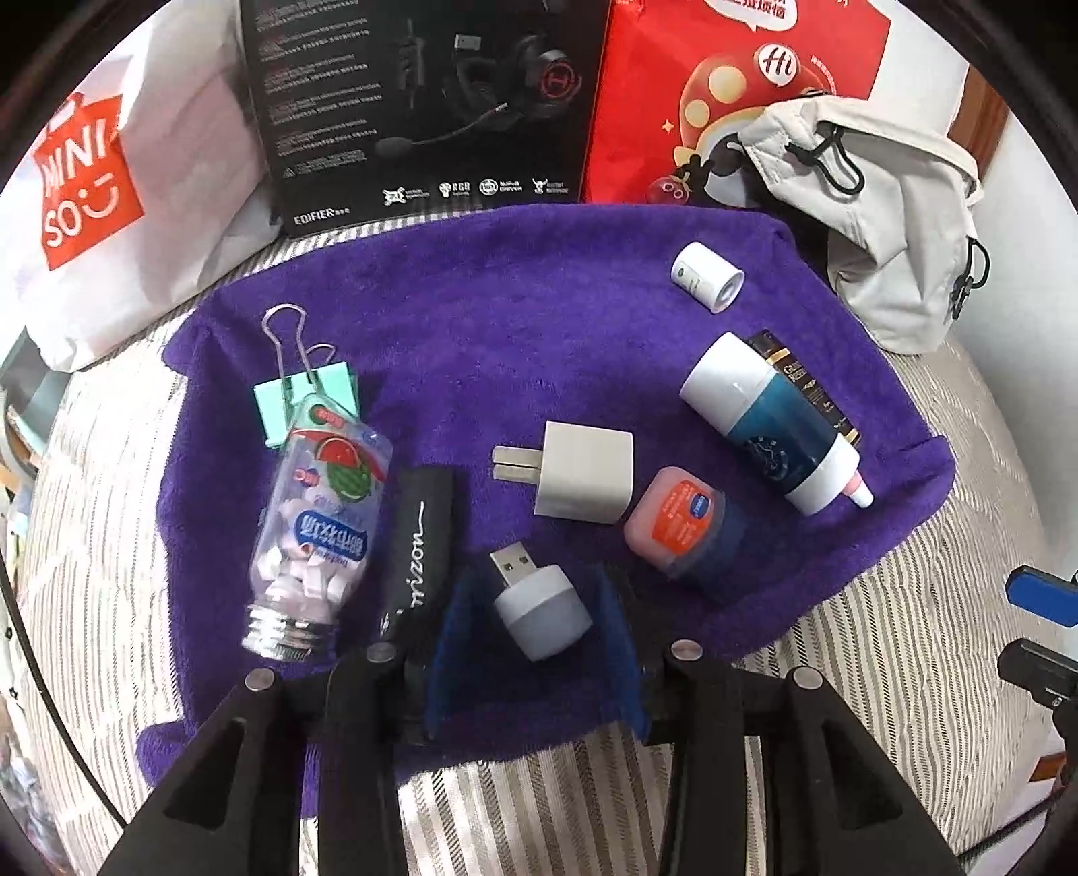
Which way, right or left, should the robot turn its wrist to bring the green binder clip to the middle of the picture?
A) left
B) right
A
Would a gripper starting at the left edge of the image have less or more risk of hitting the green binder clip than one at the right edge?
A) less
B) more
B
